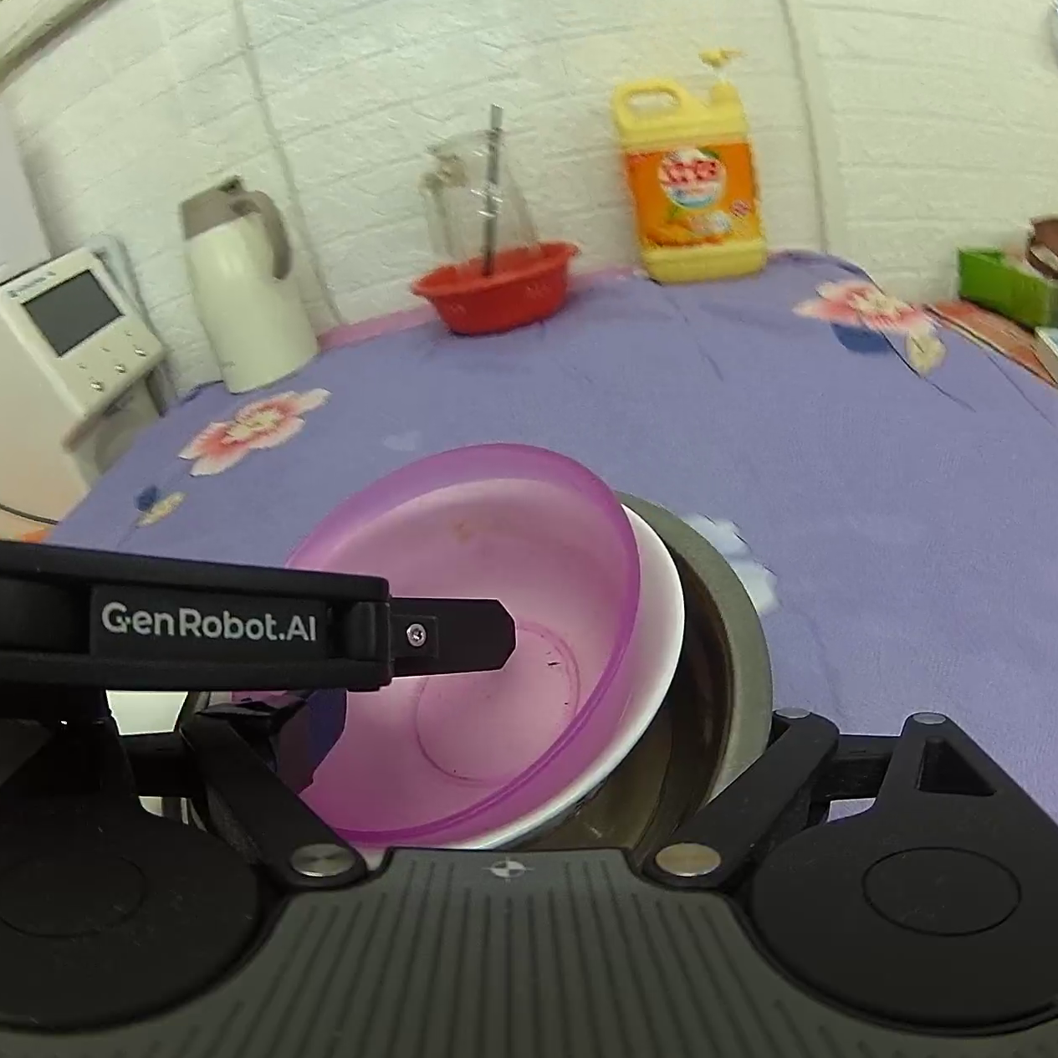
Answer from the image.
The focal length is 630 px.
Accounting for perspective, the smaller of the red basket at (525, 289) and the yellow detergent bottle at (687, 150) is the red basket.
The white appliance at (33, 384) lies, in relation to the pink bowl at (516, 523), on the left side of it in the image.
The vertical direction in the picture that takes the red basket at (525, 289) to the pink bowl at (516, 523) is down.
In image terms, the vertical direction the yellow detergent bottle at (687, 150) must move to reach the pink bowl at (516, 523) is down.
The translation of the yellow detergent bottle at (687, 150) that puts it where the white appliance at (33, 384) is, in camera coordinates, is 78.6 cm left, 21.9 cm down and 4.4 cm forward.
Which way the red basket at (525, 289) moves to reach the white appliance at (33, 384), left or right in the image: left.
